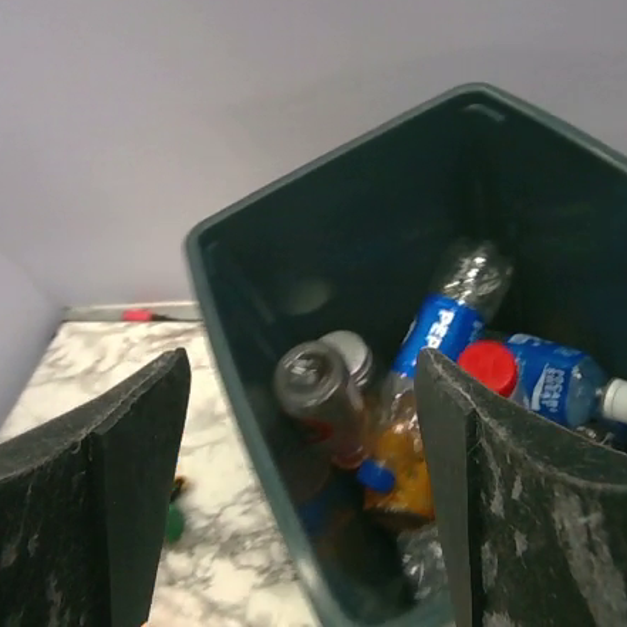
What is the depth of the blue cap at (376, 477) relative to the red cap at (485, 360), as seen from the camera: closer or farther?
Farther

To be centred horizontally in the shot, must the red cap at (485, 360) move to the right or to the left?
Left

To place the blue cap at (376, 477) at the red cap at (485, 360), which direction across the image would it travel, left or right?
Right

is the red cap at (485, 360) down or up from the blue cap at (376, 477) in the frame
Up

